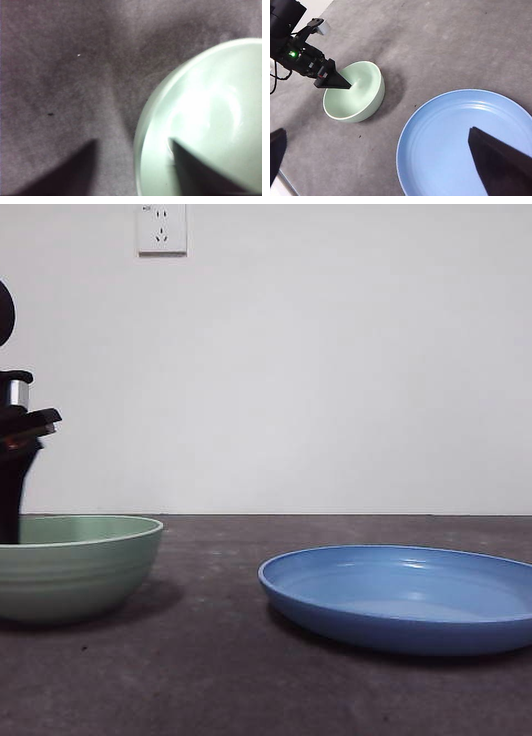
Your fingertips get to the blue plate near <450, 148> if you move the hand 108 millimeters to the right, 164 millimeters down and 203 millimeters forward.
